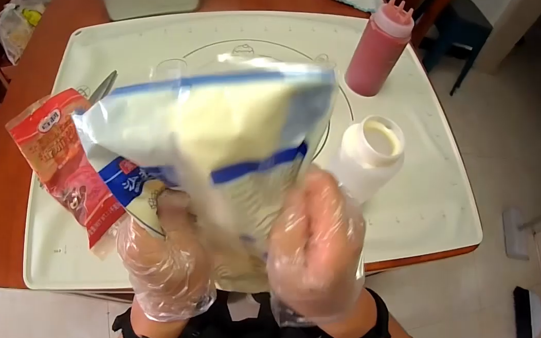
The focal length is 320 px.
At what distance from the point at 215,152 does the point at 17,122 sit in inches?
17.57

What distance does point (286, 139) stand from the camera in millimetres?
148

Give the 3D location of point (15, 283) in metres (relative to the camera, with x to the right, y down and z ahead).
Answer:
(-0.349, 0.146, 0.307)

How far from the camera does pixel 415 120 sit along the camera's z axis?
0.51 meters

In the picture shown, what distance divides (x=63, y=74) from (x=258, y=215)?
50.3 cm

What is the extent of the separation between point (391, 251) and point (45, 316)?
122.4cm

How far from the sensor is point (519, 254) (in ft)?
4.22

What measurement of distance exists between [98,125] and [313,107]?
10.3cm

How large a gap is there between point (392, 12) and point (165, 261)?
428 mm

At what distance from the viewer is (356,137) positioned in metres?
0.30

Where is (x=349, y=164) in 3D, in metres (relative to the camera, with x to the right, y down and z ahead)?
(0.078, -0.005, 0.308)

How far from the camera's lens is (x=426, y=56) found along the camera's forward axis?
62.98 inches

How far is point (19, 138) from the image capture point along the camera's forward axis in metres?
0.36

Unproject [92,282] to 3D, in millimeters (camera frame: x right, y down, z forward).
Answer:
(-218, 134, 325)

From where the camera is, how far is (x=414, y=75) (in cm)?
56.0

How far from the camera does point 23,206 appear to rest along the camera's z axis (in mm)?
353

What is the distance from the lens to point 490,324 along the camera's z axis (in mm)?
1159
